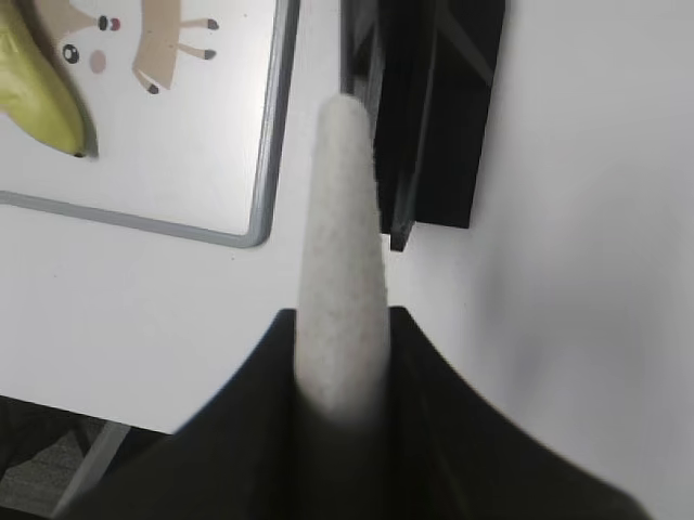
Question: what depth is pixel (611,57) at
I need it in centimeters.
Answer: Approximately 26.8 centimetres.

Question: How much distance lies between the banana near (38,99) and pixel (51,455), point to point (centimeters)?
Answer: Approximately 127.1 centimetres.

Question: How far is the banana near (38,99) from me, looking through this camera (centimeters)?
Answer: Approximately 28.6 centimetres.

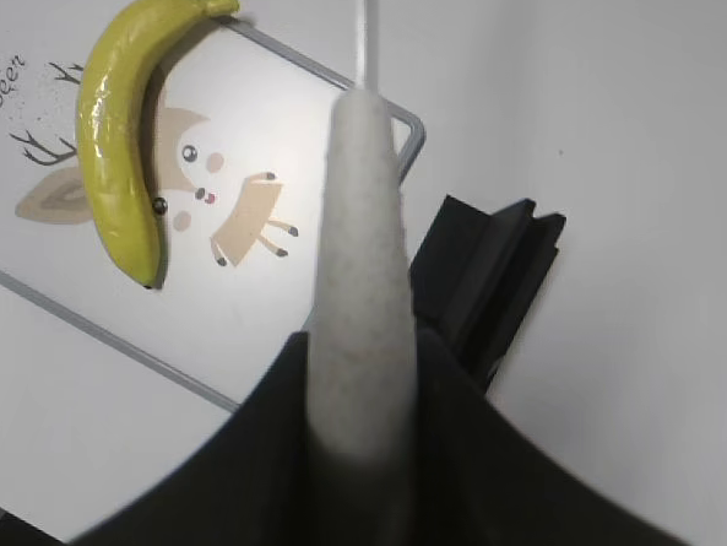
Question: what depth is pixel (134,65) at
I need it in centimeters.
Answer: Approximately 35.4 centimetres.

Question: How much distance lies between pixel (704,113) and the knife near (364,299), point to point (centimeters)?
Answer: Approximately 35.8 centimetres.

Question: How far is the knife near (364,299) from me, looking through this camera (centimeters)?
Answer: Approximately 9.3 centimetres.

